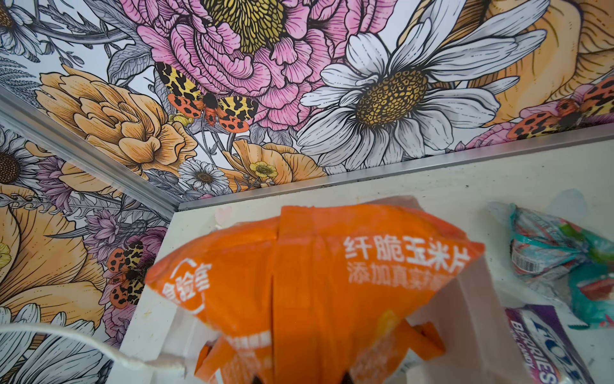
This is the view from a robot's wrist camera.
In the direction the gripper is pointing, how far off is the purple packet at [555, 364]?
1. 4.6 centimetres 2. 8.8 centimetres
1.

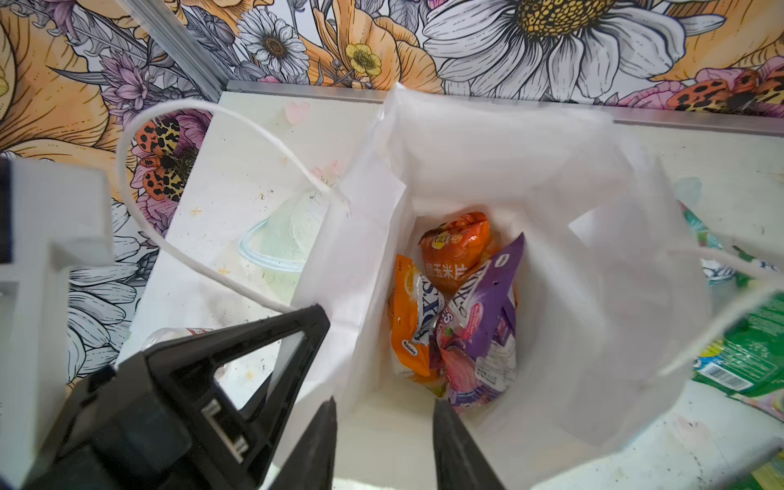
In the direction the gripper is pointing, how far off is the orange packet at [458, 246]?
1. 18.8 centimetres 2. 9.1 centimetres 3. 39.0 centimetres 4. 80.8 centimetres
1.

